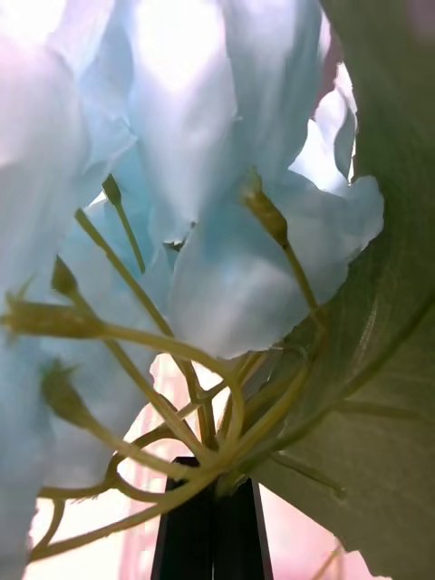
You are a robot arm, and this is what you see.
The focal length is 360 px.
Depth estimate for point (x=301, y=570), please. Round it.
30 centimeters.
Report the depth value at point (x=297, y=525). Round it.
31 centimeters.
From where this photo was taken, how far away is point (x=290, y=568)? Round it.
30 centimeters.
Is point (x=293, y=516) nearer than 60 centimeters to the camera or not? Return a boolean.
True
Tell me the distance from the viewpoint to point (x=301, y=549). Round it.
31 centimeters.
